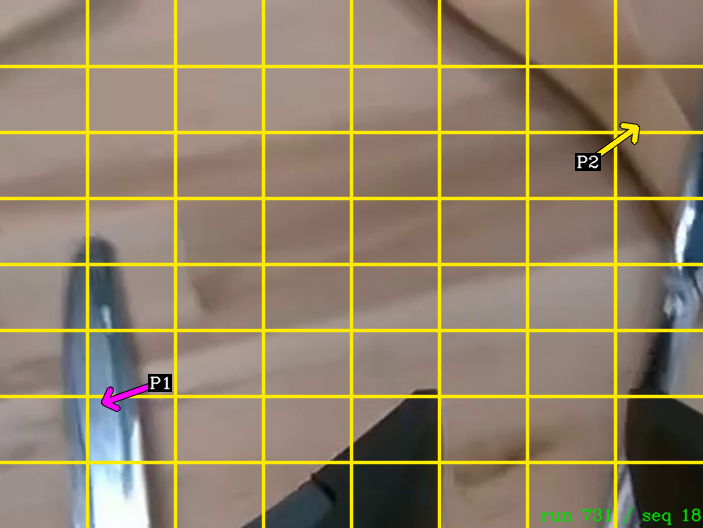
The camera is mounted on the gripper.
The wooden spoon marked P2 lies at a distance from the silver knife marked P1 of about 0.173 m.
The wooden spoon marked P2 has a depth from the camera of 0.193 m.
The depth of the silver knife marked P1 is 0.207 m.
